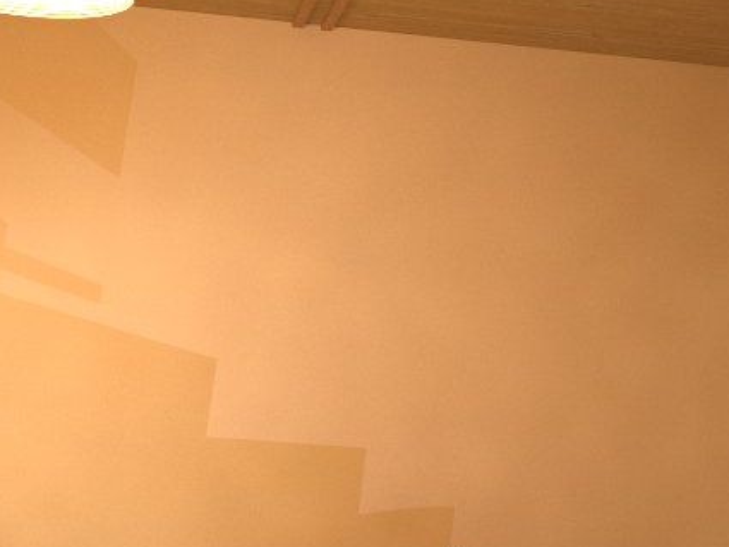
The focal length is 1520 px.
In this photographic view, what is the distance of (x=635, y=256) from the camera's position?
6877 mm

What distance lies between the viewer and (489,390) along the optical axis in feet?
22.1

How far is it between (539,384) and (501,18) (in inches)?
62.2

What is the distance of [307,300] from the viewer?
21.8ft

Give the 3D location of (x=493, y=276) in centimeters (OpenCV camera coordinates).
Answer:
(55, 2, 677)

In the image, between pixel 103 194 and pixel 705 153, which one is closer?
pixel 103 194

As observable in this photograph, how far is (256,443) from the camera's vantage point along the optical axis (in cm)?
656

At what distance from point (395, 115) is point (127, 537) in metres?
2.17

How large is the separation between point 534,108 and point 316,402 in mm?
1594

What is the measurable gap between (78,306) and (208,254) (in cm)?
61

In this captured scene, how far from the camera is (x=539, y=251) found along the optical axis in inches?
268

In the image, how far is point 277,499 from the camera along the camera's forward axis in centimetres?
656

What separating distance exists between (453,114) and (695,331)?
143cm

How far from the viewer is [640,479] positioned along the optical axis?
6.81 metres

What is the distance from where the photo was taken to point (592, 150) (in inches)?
271

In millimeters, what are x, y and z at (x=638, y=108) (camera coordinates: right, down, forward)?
(1184, -709, 6923)

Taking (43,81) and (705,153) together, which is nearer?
(43,81)

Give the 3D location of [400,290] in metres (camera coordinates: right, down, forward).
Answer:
(0.15, 0.08, 6.70)

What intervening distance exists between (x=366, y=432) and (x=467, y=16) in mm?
1798

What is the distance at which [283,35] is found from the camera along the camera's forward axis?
6.70 meters
